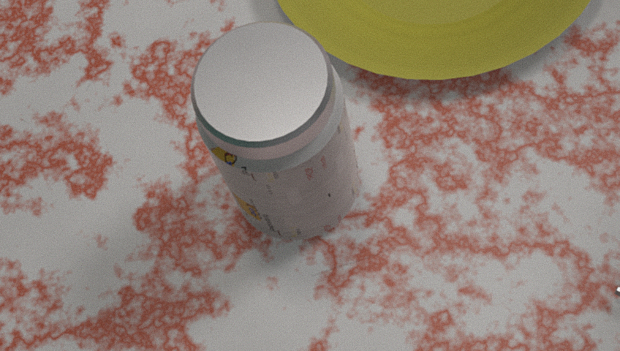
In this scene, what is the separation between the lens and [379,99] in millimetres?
481

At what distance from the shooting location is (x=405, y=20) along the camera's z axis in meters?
0.493

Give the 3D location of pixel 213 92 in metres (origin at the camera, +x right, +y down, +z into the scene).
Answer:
(-0.039, -0.033, 0.371)

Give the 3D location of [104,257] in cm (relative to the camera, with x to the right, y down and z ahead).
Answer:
(-10.3, 4.1, 46.5)

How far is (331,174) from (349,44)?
10.3 centimetres

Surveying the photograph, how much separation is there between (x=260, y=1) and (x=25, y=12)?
137 mm

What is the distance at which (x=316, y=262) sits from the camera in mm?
450

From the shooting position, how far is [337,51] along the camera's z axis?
477 mm

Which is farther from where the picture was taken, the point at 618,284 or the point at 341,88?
the point at 618,284

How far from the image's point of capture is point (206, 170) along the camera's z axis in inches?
18.81

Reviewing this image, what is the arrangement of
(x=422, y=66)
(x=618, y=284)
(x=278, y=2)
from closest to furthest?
(x=618, y=284) → (x=422, y=66) → (x=278, y=2)

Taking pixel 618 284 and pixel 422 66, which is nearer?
pixel 618 284

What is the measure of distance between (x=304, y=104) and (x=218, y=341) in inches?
5.44

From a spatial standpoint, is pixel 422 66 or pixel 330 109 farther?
pixel 422 66

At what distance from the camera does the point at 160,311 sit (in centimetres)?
45.0

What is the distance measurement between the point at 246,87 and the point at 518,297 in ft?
0.539

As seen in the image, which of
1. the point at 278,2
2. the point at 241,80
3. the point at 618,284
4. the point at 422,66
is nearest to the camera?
the point at 241,80

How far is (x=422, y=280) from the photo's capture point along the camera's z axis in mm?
440

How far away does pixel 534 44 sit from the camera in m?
0.464

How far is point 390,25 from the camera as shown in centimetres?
49.0

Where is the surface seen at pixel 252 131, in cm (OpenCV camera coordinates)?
(-2.2, -1.7, 36.1)

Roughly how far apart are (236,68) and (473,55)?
0.148m

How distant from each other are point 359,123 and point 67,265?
164 millimetres
